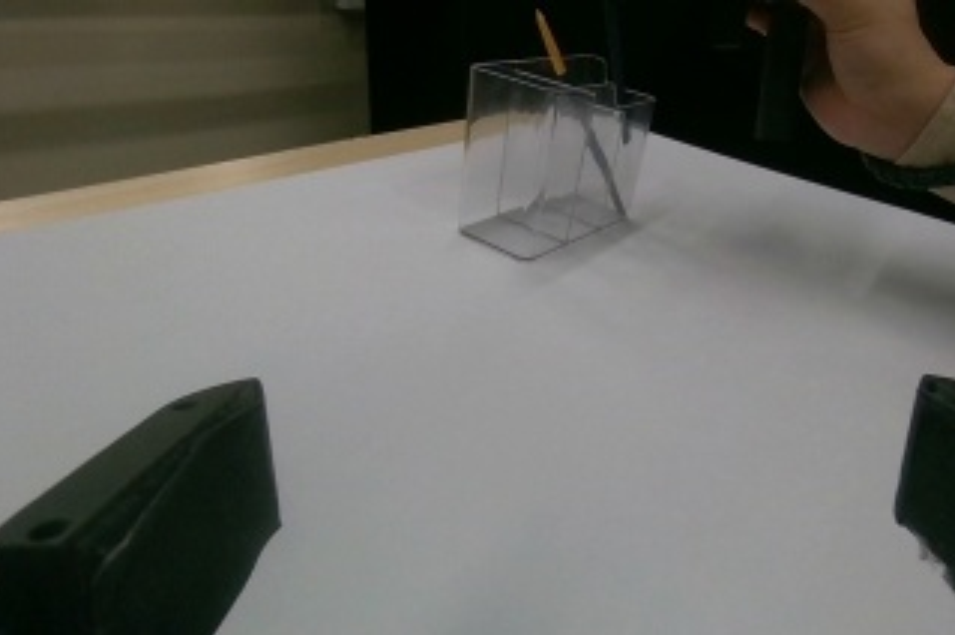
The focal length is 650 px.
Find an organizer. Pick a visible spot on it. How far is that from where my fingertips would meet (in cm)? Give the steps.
Where the fingertips would meet: pixel (577, 403), depth ~ 11.4 cm
Organizer: pixel (546, 166), depth ~ 36.4 cm
Forward = object depth - fingertip depth = 36.4 - 11.4 = 25.0 cm
Right of the fingertips ~ 0.4 cm
Down from the fingertips ~ -11.6 cm
Distance = sqrt(forward**2 + right**2 + down**2) = sqrt(25.0**2 + 0.4**2 + (-11.6)**2) = 27.6 cm
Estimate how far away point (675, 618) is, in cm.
20.0
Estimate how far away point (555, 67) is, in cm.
41.9
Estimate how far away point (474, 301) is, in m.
0.345
